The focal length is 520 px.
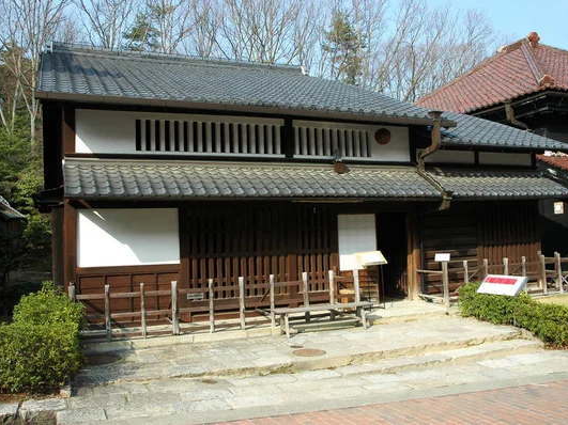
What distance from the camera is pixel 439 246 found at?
1412 cm

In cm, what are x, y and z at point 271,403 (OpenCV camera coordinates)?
(-16, 245, 669)

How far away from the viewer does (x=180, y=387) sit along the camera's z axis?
7.35 m

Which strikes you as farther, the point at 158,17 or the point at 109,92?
the point at 158,17

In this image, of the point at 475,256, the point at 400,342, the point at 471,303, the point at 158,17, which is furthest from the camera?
the point at 158,17

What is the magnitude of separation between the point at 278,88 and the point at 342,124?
2.80 metres

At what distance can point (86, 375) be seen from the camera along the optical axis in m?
7.65

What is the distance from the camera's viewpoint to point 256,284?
37.9 ft

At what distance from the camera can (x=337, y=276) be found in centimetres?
1263

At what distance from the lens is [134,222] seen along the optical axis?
429 inches

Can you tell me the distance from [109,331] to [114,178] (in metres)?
2.99

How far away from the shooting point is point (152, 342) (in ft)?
31.6

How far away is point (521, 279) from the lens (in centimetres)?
1059

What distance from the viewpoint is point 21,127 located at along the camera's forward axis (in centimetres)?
3451

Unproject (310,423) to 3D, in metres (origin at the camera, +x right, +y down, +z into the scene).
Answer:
(0.30, 2.39, 5.91)

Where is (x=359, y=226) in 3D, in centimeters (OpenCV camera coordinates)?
(192, 37, 1322)

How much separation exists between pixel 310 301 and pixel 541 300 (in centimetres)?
623

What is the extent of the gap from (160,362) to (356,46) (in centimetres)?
3137

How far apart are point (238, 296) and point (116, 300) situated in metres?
2.60

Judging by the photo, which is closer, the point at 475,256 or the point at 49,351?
the point at 49,351

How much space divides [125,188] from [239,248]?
2.98 meters

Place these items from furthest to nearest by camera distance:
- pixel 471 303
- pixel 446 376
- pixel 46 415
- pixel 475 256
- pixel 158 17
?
1. pixel 158 17
2. pixel 475 256
3. pixel 471 303
4. pixel 446 376
5. pixel 46 415

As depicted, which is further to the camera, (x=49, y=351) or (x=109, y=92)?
(x=109, y=92)
